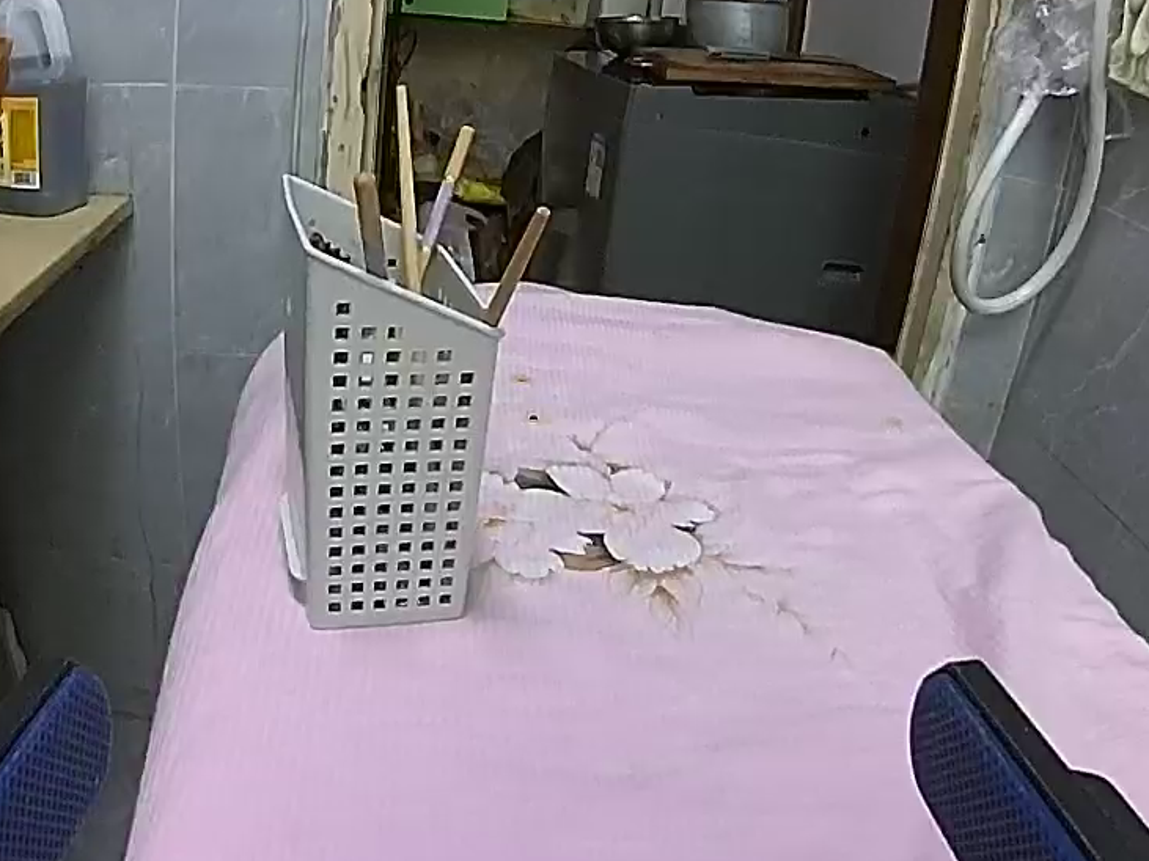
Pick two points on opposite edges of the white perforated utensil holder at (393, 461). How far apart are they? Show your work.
True size ~ 7.8 cm
Opposite edges: (288, 401), (493, 402)
Size in pixels = sqrt((493 - 288)**2 + (402 - 401)**2) = 205 px
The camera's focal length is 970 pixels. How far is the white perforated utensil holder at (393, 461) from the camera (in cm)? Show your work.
Depth = focal length * true size / size in pixels = 970 * 7.8 / 205 = 36.9 cm
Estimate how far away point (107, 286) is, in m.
1.006
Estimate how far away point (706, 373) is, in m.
0.687
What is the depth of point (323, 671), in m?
0.377
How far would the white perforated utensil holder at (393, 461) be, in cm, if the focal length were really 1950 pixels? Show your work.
Depth = focal length * true size / size in pixels = 1950 * 7.8 / 205 = 74.2 cm
